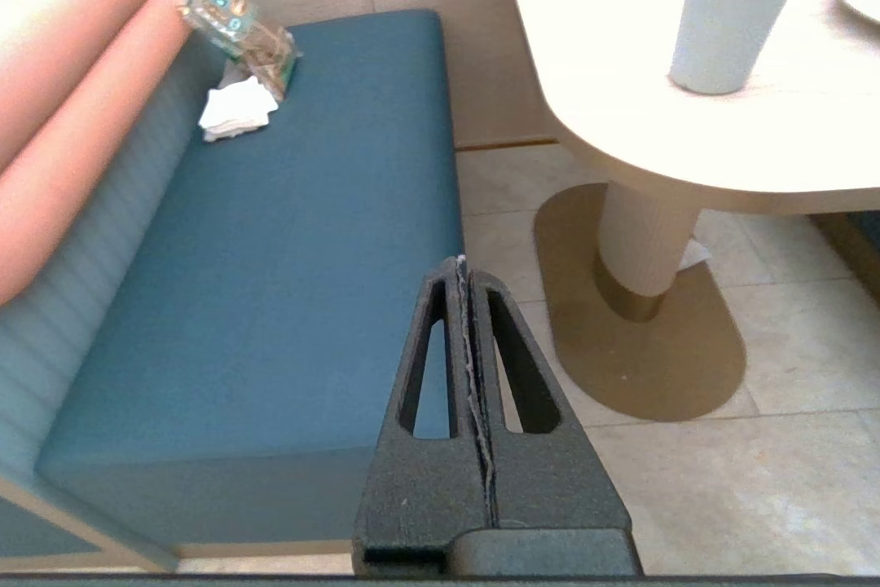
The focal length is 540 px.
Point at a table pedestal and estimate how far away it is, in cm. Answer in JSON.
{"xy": [643, 327], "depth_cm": 118.5}
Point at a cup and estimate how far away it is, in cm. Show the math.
Location: (726, 25)
Edge pixels: (677, 33), (760, 50)
Span in pixels = √((760 - 677)² + (50 - 33)²) = 85 px
Real span ≈ 6.3 cm
Depth = focal length × real span / span in pixels = 540 × 6.3 / 85 = 40.0 cm
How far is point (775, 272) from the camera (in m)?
1.263
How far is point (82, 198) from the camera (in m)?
0.695
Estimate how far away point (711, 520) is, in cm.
91.2
